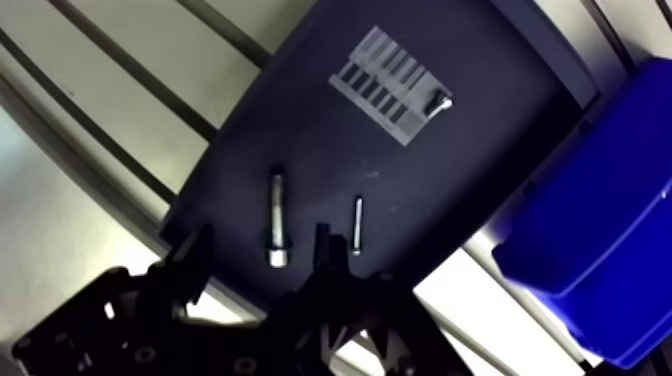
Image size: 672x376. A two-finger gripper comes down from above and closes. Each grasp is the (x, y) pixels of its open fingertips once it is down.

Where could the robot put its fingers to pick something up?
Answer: [[247, 211], [312, 221]]

